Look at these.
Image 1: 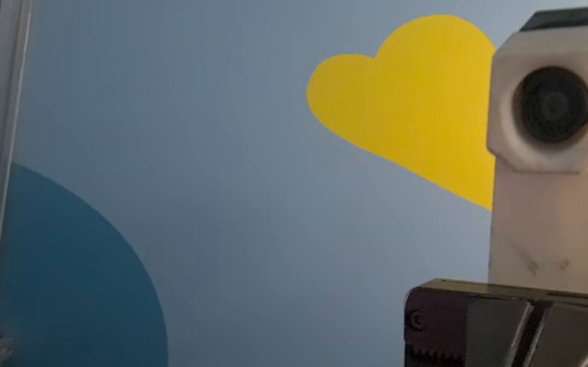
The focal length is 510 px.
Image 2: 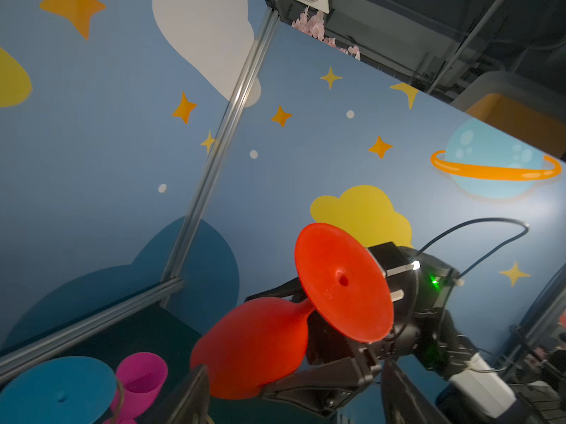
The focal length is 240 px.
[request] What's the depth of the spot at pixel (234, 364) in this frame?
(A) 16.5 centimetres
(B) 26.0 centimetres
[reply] (A) 16.5 centimetres
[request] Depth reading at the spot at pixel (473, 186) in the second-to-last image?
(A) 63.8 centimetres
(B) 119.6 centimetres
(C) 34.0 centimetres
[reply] (A) 63.8 centimetres
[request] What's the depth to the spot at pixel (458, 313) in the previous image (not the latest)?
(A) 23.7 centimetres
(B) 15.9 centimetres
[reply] (B) 15.9 centimetres
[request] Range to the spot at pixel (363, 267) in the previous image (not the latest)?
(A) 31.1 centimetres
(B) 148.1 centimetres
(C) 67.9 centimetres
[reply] (C) 67.9 centimetres
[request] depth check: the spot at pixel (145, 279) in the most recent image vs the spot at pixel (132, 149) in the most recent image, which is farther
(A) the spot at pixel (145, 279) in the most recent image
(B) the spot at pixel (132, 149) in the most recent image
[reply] (A) the spot at pixel (145, 279) in the most recent image
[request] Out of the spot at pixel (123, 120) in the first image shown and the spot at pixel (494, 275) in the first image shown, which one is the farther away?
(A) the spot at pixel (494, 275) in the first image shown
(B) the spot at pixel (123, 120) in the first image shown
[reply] (B) the spot at pixel (123, 120) in the first image shown
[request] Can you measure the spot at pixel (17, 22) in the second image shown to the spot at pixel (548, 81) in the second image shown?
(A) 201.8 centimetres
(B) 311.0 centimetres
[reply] (B) 311.0 centimetres
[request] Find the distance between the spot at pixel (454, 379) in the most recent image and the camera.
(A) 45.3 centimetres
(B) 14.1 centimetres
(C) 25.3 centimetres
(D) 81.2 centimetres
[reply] (C) 25.3 centimetres
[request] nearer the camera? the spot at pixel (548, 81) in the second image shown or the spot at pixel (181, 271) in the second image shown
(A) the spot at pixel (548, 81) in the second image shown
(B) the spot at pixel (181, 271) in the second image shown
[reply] (B) the spot at pixel (181, 271) in the second image shown
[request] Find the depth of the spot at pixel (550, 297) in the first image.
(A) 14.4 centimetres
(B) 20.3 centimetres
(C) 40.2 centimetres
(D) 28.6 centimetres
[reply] (A) 14.4 centimetres
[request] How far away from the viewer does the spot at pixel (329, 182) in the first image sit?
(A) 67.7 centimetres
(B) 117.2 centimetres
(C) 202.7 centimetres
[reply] (A) 67.7 centimetres
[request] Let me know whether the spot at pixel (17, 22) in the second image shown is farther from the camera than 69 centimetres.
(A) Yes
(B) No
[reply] (B) No
